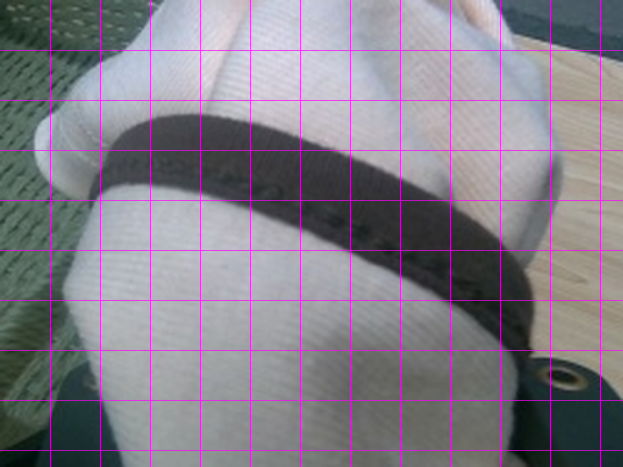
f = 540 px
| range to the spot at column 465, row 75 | 6.8 centimeters. |
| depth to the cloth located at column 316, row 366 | 5.4 centimeters. |
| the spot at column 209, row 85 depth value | 6.3 centimeters. |
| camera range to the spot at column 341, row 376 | 5.5 centimeters. |
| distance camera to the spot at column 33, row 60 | 37.1 centimeters. |
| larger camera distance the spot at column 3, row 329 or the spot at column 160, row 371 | The spot at column 3, row 329. |
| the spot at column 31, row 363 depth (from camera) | 25.7 centimeters. |
